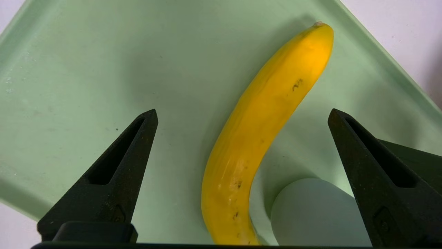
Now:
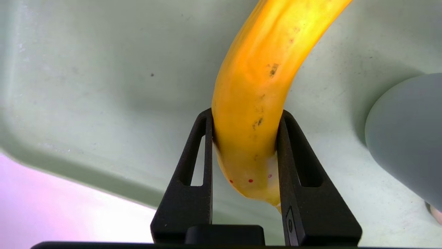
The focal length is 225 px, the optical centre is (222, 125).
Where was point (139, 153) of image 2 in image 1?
hidden
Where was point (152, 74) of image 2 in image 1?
[116, 129]
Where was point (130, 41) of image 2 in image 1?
[106, 100]
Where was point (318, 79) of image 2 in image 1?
hidden
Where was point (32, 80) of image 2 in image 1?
[7, 107]
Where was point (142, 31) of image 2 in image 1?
[118, 95]
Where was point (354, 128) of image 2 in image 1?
[265, 205]
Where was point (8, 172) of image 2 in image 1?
out of view
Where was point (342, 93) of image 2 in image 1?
[259, 177]
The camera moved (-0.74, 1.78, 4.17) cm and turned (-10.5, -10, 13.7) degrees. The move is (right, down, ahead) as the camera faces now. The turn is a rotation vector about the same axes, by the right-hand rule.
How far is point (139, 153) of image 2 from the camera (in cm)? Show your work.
Match in image 1: hidden, so can't triangulate
Depth ≈ 15.7 cm
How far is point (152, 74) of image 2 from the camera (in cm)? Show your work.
Match in image 1: (116, 129)
Lens distortion: small
With the camera's turn undone = (116, 129) rotated by (10.5, 10, -13.7) degrees = (159, 108)
Disparity in y = 108 − 74 = 34 px
Pixels from centre = 108 − 125 = -17 px
Depth = (focal length × move down − pixels from centre × move ahead) / disparity = (225 × 1.78 − (-17) × 4.17) / 34 = (400.5 − (-70.89)) / 34 = 471.39 / 34 = 13.9 cm
